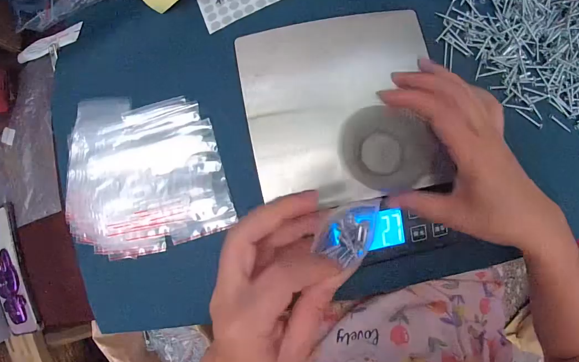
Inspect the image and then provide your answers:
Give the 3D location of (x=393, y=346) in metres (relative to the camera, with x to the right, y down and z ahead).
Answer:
(0.096, 0.157, 0.285)

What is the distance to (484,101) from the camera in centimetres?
21.4

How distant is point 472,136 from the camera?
18.9 cm

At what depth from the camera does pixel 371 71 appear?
26.9 centimetres

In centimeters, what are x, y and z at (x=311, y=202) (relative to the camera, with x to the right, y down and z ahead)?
(1.2, 1.2, 19.0)

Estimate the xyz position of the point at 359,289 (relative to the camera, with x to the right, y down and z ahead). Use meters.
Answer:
(0.071, 0.112, 0.334)

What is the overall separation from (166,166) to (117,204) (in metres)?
0.065

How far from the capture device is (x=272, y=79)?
10.74 inches

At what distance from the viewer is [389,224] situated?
28.1 cm

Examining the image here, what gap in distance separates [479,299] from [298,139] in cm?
26.8

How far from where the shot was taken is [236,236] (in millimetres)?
178

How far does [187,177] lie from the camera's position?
310 mm

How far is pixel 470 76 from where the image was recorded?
0.959ft

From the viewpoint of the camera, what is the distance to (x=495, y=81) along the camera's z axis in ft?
0.941
